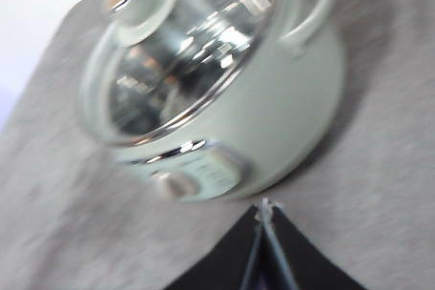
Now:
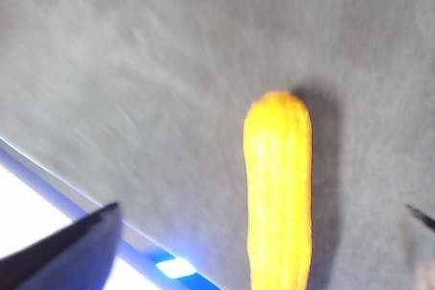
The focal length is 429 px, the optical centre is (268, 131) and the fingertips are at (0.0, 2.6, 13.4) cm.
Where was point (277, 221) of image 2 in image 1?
out of view
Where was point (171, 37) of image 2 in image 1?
[158, 268]
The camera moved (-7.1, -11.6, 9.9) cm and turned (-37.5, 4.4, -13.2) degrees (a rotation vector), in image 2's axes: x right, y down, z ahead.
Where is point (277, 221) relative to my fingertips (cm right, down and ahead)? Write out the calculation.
Same point in image 1: out of view, so can't triangulate
Depth by eye ≈ 25.3 cm
Right of the camera = (x - centre x) × depth / focal length = (277 - 268) × 25.3 / 429 = 0.5 cm
Down from the camera = (y - centre y) × depth / focal length = (221 - 131) × 25.3 / 429 = 5.3 cm
Offset = (right, down, depth) - fingertips = (0.5, 5.3, 25.3) - (0.0, 2.6, 13.4) = (0.5, 2.7, 11.9) cm
Would closing now pinch that exact spot? no
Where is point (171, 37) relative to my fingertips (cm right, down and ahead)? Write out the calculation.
Same point in image 1: (158, 268)
Lens distortion: small
Without the rotation = (158, 268) rotated by (37.5, -4.4, 13.2) degrees = (121, -57)
Parallax in y = -57 - 37 = -94 px
Pixels from centre = -57 - 131 = -188 px
Depth = (focal length × move down - pixels from centre × move ahead) / parallax = (429 × (-11.6) - (-188) × 9.9) / (-94) = (-4976.4 - (-1861.2)) / (-94) = -3115.2 / (-94) = 33.1 cm
Right of the camera = (x - centre x) × depth / focal length = (171 - 268) × 33.1 / 429 = -7.5 cm
Down from the camera = (y - centre y) × depth / focal length = (37 - 131) × 33.1 / 429 = -7.3 cm
Offset = (right, down, depth) - fingertips = (-7.5, -7.3, 33.1) - (0.0, 2.6, 13.4) = (-7.5, -9.9, 19.7) cm
Would closing now pinch that exact spot? no
